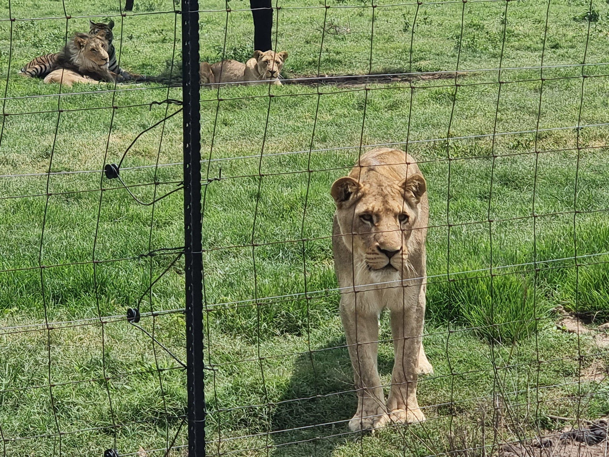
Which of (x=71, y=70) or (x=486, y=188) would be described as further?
(x=71, y=70)

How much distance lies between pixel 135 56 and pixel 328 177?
14951mm

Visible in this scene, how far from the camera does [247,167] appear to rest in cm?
1534

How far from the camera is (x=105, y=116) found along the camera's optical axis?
62.3 ft

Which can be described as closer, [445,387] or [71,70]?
[445,387]

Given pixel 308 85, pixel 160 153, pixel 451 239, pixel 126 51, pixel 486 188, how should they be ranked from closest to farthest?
pixel 451 239
pixel 486 188
pixel 160 153
pixel 308 85
pixel 126 51

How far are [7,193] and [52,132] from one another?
3780 millimetres

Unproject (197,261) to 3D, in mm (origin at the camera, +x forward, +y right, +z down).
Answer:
(6031, -427, 132)

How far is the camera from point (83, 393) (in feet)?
27.5

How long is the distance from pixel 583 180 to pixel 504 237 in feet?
9.01

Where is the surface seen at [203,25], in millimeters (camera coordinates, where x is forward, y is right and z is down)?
(33031, -2222, -4447)

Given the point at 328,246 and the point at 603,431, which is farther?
the point at 328,246

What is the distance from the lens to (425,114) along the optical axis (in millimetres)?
18578

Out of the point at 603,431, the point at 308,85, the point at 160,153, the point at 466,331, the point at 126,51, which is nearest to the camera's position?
the point at 603,431

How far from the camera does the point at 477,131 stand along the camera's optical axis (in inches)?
671

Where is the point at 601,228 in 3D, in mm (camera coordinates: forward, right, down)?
(11156, 2202, -1)

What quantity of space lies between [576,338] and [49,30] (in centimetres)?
2530

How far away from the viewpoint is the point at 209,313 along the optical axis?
9.82 meters

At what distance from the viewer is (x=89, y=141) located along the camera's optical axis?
681 inches

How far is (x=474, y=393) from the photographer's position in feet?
27.3

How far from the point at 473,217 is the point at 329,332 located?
322 cm

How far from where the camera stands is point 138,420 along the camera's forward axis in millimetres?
7883

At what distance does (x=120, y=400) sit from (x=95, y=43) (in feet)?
63.9
